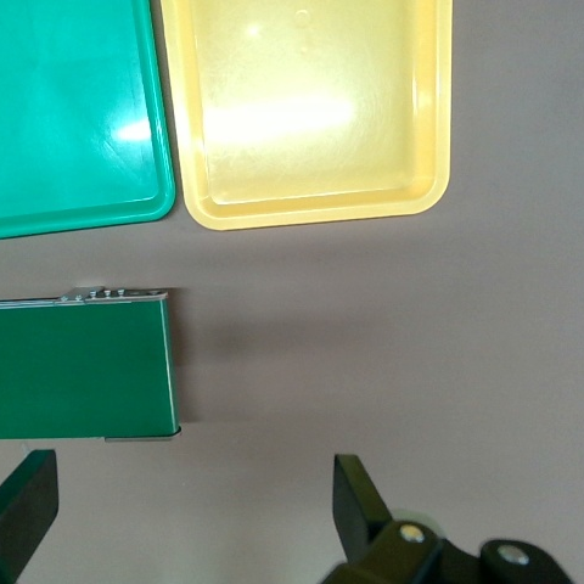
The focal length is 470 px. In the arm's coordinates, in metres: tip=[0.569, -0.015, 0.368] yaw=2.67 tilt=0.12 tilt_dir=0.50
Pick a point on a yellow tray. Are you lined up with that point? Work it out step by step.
Yellow tray: at (313, 102)
Where the gripper would land: (240, 276)
Offset right in the image ≈ 0.075 m
Offset up in the image ≈ 0.181 m
Image right, in the arm's axes = (cos(yaw), sin(yaw)) = (cos(2.67), sin(2.67)) = (-0.891, 0.454)
Image up, in the arm's axes = (-sin(yaw), cos(yaw)) = (-0.454, -0.891)
Move = offset right · image right + offset up · image up = 0.075 · (-0.891, 0.454) + 0.181 · (-0.454, -0.891) = (-0.149, -0.127) m
Goal = tip + move = (0.569, -0.015) + (-0.149, -0.127) = (0.420, -0.142) m
Length of the move = √((-0.149)² + (-0.127)²) = 0.196 m
Lined up (within 0.02 m)? 0.196 ≥ 0.02, so no
